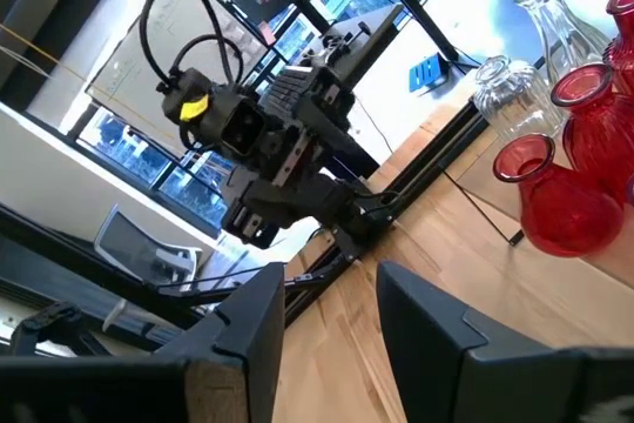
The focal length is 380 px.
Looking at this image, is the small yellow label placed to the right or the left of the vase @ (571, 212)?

Left.

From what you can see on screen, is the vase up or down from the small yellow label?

Down.

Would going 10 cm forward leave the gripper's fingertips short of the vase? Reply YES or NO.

YES.

